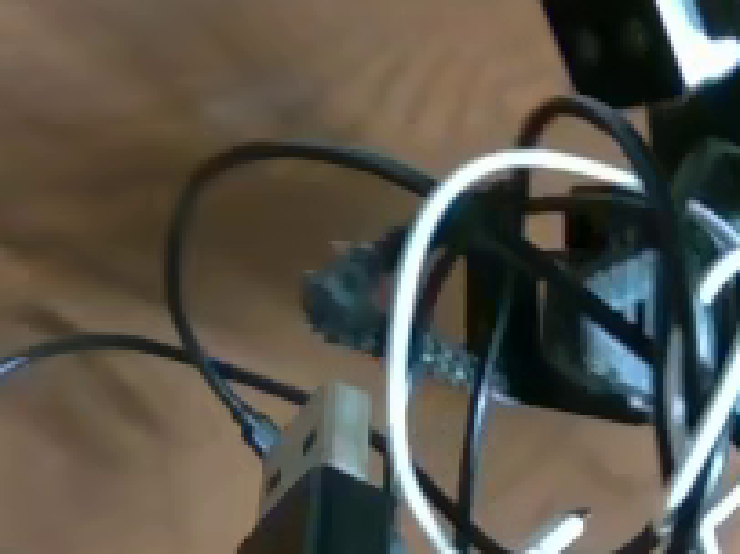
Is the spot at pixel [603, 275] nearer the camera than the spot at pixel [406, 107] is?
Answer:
yes
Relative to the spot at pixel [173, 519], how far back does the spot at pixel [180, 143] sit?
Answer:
3.7 inches
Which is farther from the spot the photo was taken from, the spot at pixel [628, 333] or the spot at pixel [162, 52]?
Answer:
the spot at pixel [162, 52]
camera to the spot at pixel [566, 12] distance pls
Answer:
12.7 inches
